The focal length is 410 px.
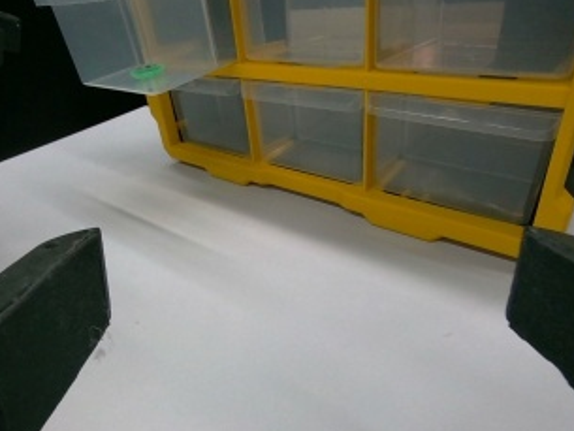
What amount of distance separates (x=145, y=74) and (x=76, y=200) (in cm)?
19.0

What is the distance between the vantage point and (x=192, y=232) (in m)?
0.352

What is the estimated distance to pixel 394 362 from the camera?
0.224 m

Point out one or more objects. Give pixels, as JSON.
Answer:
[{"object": "ring", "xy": [147, 72]}]

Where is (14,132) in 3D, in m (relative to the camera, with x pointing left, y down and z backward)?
(0.723, -0.219, -1.045)

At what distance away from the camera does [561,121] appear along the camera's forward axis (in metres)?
0.225

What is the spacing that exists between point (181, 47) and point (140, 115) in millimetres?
377

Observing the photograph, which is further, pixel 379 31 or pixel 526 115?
pixel 379 31

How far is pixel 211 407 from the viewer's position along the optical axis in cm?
20.9

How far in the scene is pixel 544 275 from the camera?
0.083 m

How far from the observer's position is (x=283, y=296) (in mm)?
274

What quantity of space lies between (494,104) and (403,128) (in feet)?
0.210

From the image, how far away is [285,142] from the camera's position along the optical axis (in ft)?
1.231

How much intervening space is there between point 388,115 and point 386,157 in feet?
0.131

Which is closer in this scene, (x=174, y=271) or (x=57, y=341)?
(x=57, y=341)

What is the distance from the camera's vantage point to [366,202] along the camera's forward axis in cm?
33.0

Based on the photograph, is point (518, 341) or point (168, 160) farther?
point (168, 160)

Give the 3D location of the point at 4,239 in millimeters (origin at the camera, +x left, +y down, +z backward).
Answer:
(264, 23, -368)
